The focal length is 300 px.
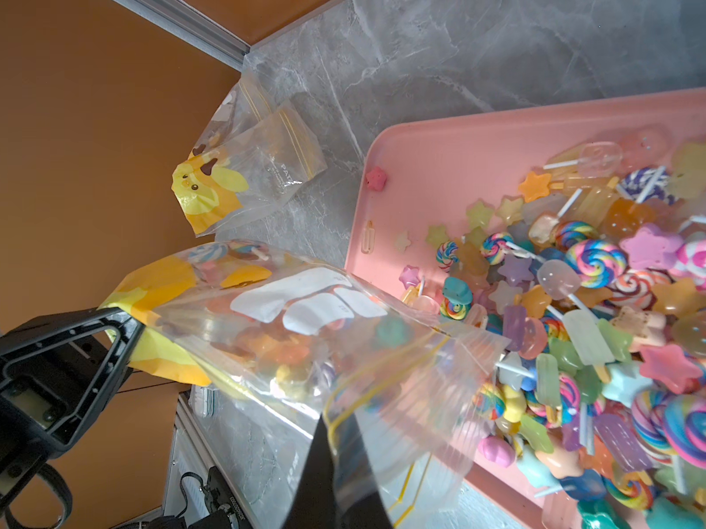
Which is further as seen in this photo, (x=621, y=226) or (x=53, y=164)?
(x=53, y=164)

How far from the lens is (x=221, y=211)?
383 millimetres

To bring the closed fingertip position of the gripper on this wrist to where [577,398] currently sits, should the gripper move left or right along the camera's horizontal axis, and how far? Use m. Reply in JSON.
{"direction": "right", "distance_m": 0.127}

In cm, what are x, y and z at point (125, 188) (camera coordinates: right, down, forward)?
(-42.4, -13.2, 52.5)

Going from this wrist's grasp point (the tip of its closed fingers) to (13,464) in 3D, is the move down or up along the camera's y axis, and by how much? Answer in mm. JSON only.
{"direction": "down", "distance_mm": 48}

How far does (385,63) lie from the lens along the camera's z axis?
13.35 inches

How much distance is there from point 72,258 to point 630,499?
2.394 feet

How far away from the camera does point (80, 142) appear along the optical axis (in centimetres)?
47.1

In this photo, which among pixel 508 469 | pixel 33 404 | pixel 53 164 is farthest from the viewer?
pixel 53 164

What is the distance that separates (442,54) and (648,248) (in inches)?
9.22

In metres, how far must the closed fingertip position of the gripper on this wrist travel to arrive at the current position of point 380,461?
0.02

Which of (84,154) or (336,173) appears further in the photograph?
(84,154)

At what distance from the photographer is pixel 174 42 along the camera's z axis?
0.54m

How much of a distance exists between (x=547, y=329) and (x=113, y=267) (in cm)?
66.9

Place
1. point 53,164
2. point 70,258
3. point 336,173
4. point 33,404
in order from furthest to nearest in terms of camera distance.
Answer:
point 70,258, point 53,164, point 336,173, point 33,404

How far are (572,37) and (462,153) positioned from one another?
0.10 meters

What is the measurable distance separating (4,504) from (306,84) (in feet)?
1.57

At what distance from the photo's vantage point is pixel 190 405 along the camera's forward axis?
63.0cm

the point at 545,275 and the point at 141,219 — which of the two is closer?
the point at 545,275

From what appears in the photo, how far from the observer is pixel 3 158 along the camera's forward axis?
1.352 feet

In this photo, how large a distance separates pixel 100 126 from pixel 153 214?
0.16 metres

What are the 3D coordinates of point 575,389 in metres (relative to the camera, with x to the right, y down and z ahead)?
(0.123, 0.064, 0.174)

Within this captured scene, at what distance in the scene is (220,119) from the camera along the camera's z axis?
0.46m

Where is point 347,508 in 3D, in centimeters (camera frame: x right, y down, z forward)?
(-0.1, 4.6, 6.1)

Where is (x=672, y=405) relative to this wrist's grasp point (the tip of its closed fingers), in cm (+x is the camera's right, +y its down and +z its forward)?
(15.5, 1.3, 5.4)

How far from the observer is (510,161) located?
24.4 cm

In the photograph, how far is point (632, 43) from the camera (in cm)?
20.4
